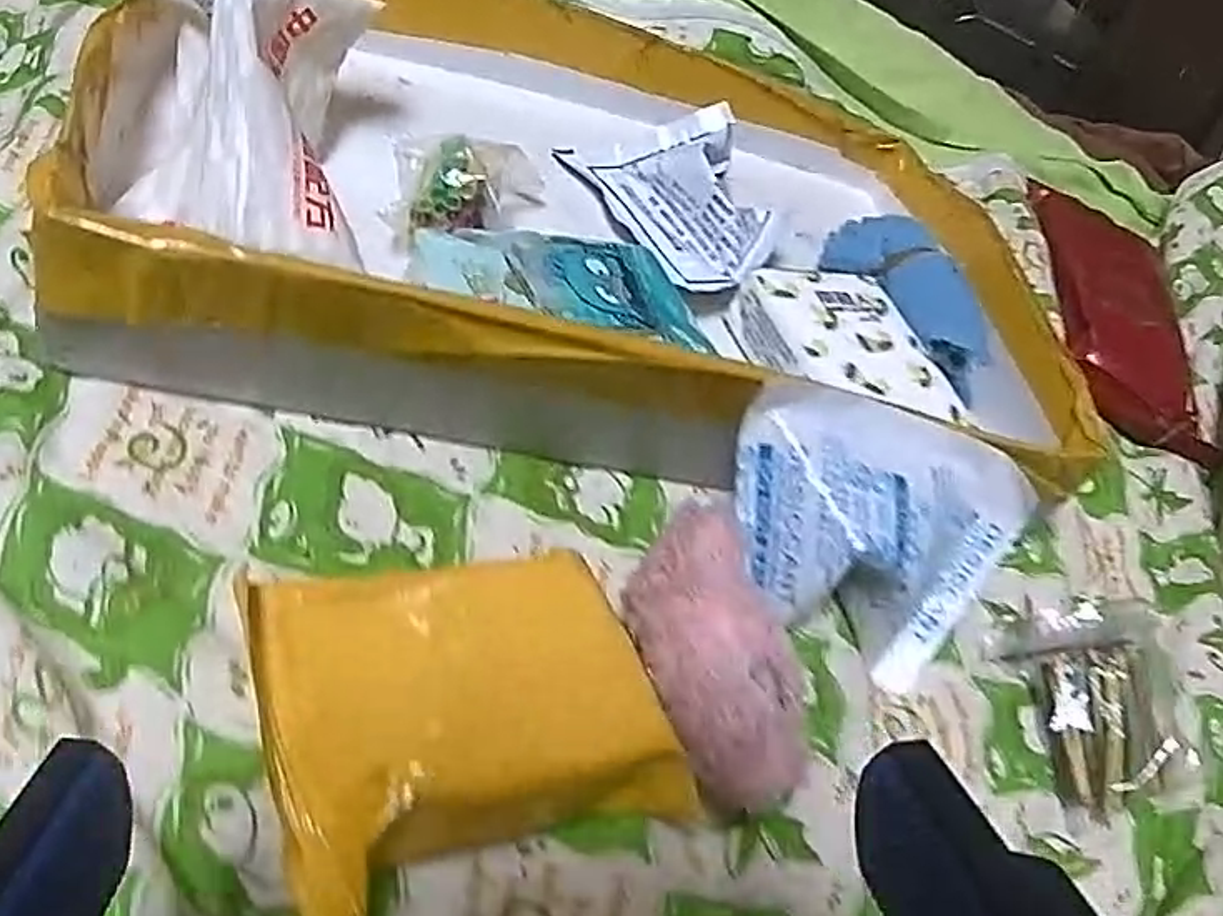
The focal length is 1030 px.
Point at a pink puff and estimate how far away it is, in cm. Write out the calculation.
Pixel: (708, 637)
Endpoints: (663, 531), (781, 801)
Apparent span = sqrt((781 - 663)^2 + (801 - 531)^2) = 295 px
Real span ≈ 5.7 cm
Distance = focal length * real span / apparent span = 1030 * 5.7 / 295 = 19.9 cm
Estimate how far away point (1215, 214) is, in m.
0.43
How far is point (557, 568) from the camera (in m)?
0.20
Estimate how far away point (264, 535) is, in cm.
21.1
